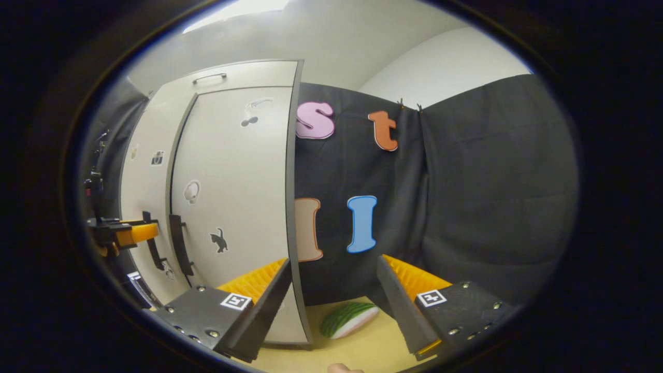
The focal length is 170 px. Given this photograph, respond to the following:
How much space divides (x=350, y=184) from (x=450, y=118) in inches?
31.25

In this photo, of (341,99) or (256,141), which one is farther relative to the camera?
(341,99)

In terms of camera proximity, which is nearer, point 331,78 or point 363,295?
point 363,295

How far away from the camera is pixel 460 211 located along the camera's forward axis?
69.0cm

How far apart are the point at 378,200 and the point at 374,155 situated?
0.862ft

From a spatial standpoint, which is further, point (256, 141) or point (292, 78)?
point (292, 78)

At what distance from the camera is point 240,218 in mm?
281

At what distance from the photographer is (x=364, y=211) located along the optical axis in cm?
80.3

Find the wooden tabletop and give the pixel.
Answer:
(357,347)

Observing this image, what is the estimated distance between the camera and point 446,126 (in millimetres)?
778

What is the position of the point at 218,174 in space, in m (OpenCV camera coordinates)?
(-0.225, -0.035, 0.274)

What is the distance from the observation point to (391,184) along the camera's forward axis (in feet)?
2.790

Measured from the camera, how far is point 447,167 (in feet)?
2.567

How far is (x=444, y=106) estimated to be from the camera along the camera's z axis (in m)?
0.769

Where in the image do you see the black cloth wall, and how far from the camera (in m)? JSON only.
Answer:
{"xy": [466, 207], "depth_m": 0.659}

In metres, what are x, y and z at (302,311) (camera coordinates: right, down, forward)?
(-0.072, 0.336, 0.302)

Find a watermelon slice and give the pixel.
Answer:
(348, 318)

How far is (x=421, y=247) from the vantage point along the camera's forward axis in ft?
2.898

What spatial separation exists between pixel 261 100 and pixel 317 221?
1.951 ft

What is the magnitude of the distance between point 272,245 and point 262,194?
0.114 metres
